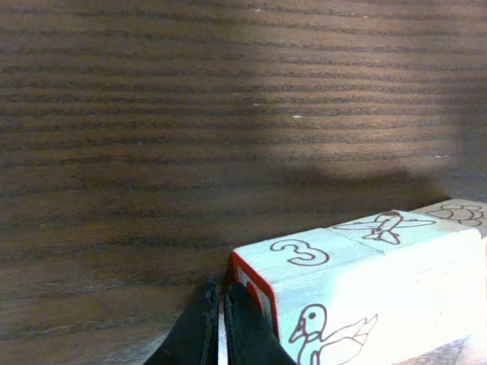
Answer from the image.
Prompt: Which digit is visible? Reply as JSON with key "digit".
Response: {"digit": 3}

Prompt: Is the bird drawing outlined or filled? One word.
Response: Outlined

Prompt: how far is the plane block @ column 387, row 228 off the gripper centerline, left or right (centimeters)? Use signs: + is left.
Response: -5.0

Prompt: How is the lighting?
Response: Uneven, with a bright lower right

